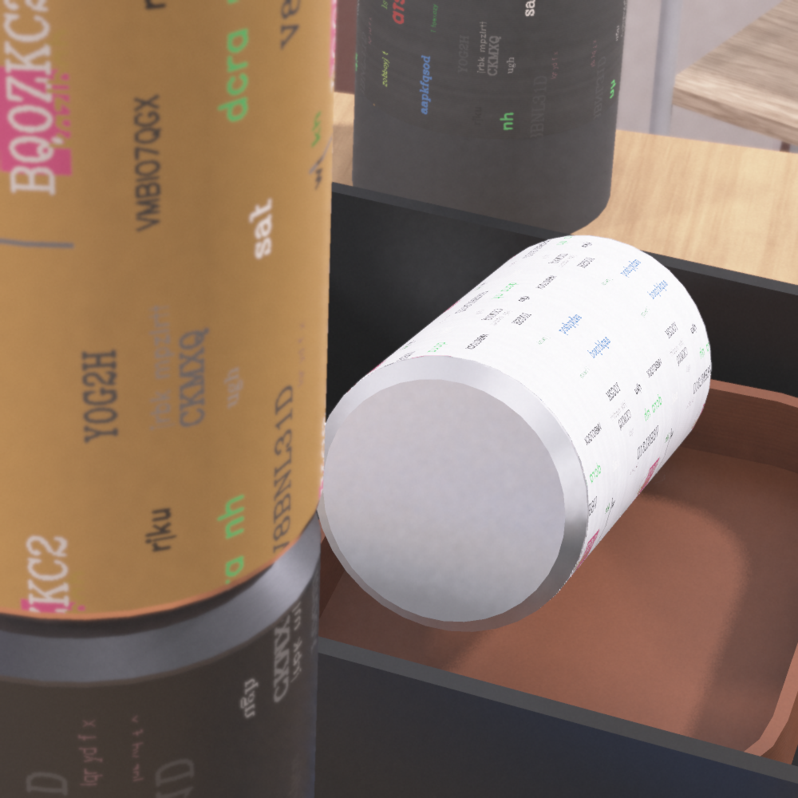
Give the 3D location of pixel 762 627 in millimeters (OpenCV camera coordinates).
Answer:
(91, 57, 711)

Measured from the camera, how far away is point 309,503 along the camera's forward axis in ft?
1.27

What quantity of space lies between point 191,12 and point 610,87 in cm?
60.4

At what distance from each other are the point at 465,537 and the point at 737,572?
0.368ft

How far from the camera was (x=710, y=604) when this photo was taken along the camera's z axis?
71.8 centimetres

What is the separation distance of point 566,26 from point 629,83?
1823mm

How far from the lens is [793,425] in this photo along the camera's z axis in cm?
74.6

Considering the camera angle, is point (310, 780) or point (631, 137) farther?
point (631, 137)

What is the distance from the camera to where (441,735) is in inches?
24.56

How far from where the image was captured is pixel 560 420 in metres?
0.63

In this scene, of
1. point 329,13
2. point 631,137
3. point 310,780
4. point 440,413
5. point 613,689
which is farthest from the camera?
point 631,137

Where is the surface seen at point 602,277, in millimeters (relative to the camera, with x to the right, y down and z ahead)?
(51, -30, 705)

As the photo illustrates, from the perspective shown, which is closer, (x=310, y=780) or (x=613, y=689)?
(x=310, y=780)

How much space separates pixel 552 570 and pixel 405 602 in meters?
0.04

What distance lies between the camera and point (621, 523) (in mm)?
742

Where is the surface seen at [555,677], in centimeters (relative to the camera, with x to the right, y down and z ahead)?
(3.8, 6.9, 70.0)

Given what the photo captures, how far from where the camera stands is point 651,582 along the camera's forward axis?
0.72 metres

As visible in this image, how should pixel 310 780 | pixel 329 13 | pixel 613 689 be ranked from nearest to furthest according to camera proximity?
pixel 329 13 → pixel 310 780 → pixel 613 689

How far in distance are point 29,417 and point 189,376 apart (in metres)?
0.02

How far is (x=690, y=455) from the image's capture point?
29.99 inches

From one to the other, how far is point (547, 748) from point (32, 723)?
0.834ft

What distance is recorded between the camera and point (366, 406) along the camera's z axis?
0.64m
